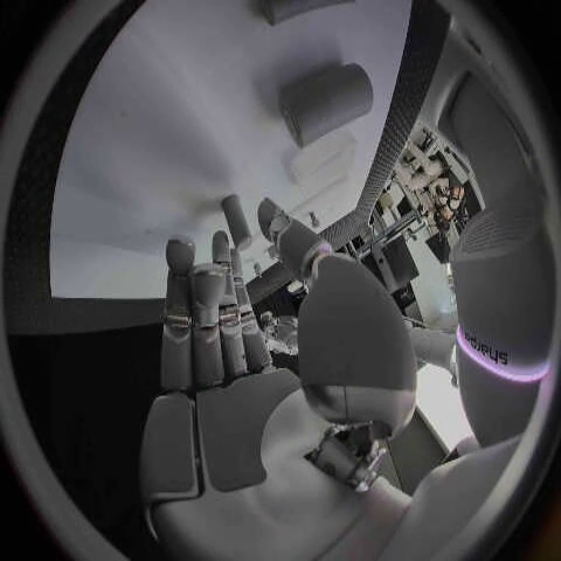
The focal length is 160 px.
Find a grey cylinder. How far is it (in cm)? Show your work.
Position in the image: (240, 233)
Edges: (228, 197), (245, 248)
Apparent span = sqrt((245 - 228)**2 + (248 - 197)**2) = 54 px
Physical span ~ 4.1 cm
Distance = focal length * physical span / apparent span = 160 * 4.1 / 54 = 12.1 cm
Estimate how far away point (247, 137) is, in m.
0.095
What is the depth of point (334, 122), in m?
0.077
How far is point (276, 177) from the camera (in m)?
0.146
